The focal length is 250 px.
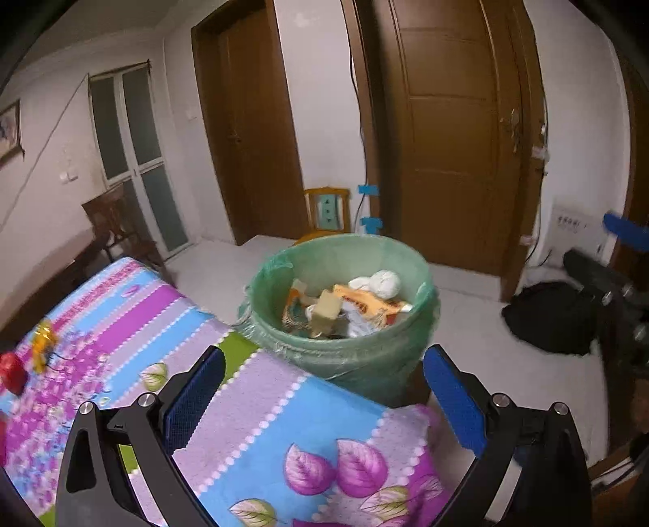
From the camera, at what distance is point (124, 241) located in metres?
1.60

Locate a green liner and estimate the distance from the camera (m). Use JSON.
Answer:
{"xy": [377, 357], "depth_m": 0.229}

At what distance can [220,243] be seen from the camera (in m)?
2.23

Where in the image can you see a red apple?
[12,371]

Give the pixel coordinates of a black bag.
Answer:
[552,316]

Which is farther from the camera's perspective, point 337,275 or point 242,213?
point 242,213

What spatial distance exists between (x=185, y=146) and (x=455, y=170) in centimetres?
218.8

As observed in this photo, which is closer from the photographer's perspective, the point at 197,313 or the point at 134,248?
the point at 197,313

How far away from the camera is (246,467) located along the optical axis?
132mm

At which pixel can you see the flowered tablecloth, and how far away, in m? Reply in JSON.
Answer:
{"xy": [260, 438], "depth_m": 0.153}

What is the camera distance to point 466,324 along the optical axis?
1042 millimetres

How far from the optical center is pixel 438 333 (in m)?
1.04

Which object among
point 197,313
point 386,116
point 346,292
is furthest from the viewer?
point 386,116

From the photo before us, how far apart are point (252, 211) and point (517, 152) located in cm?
202.9

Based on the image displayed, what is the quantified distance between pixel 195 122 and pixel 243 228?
106.6cm

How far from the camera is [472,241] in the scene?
126.7cm

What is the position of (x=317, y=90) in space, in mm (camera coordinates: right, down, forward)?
(-35, -963, 1036)

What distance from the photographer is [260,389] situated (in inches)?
7.53

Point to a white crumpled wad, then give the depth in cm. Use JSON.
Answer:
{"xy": [383, 284], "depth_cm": 36.3}

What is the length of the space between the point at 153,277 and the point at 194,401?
1.345 feet

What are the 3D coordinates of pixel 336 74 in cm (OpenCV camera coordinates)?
(6.1, -99.4, 93.7)

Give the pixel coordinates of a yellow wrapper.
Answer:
(43, 339)

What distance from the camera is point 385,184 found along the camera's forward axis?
1268 millimetres
